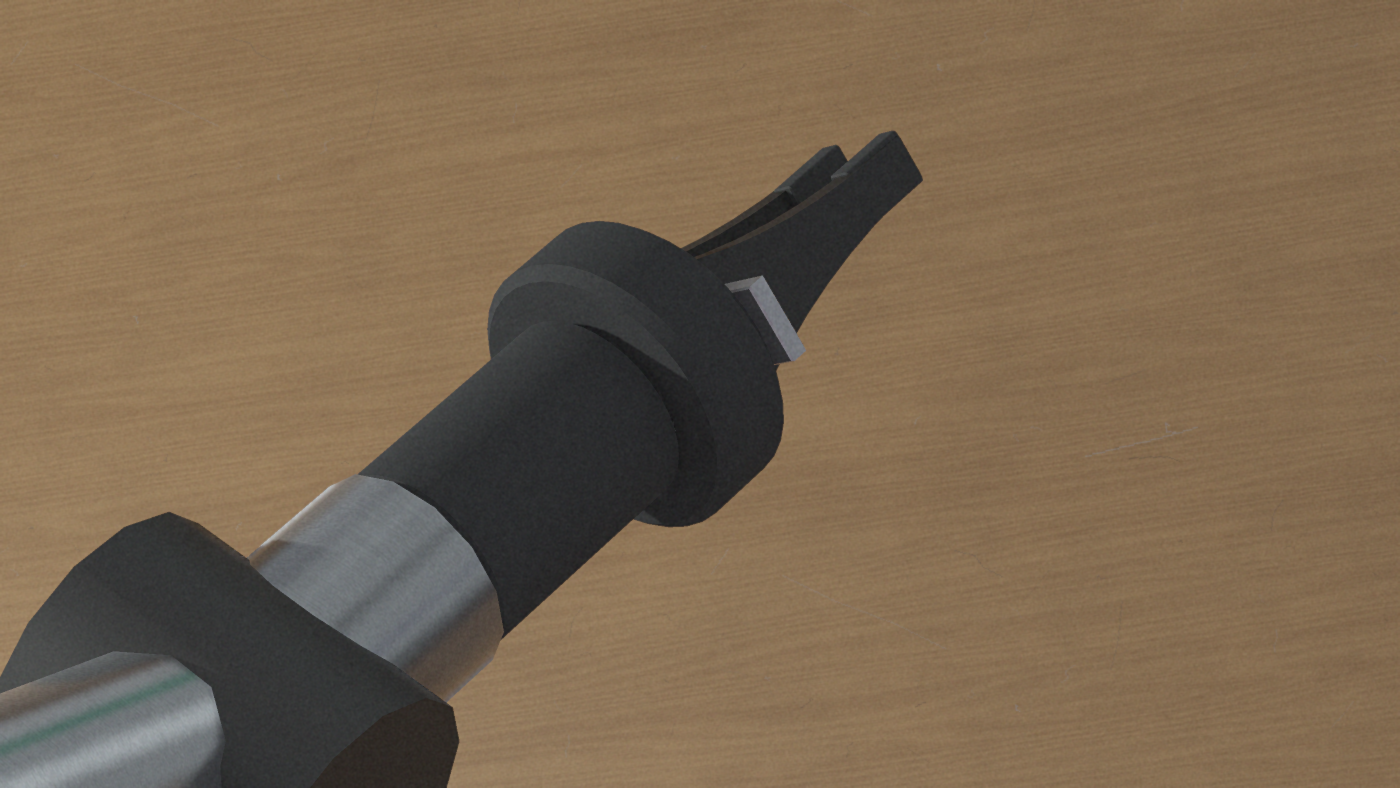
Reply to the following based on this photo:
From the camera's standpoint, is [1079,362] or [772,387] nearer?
[772,387]

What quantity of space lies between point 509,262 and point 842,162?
37.58 inches

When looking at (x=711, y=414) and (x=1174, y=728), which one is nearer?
(x=711, y=414)

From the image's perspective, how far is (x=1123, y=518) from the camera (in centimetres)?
217.0

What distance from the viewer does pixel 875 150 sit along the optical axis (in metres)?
1.305

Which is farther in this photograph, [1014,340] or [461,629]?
[1014,340]

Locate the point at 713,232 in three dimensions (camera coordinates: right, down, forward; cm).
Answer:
(0.4, -4.3, 130.8)

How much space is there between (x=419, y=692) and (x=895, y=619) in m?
1.035

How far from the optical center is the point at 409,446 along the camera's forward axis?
1210 millimetres

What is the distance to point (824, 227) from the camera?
1287 mm

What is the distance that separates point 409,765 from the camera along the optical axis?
116.1 centimetres

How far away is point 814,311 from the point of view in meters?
2.236

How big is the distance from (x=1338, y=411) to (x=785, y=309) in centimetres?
93.5

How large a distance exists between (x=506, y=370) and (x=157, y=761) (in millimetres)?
164

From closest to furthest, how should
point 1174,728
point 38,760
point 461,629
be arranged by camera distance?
point 38,760, point 461,629, point 1174,728

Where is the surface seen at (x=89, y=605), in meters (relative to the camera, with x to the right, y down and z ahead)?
(-0.143, 0.050, 1.150)

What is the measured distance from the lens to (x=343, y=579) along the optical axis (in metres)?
1.170

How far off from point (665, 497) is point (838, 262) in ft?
0.265

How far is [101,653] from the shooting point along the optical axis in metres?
1.144

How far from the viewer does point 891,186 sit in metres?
1.305

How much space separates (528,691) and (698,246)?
0.915 meters

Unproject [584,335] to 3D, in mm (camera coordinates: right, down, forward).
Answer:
(-29, -15, 1235)

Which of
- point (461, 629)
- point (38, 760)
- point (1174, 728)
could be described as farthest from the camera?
point (1174, 728)
